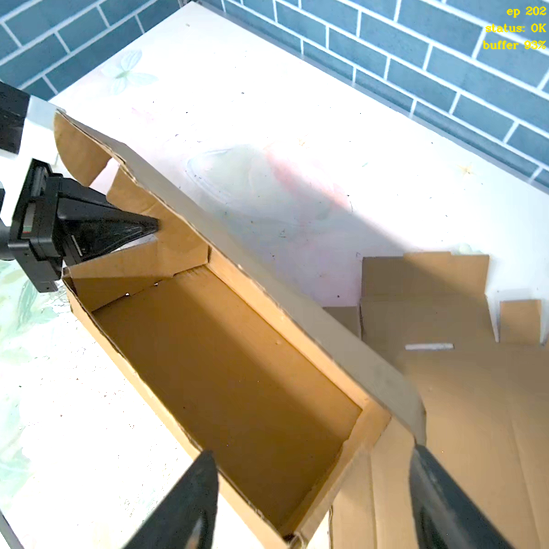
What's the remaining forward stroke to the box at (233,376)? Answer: 19.4 centimetres
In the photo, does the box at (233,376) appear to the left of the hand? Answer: yep
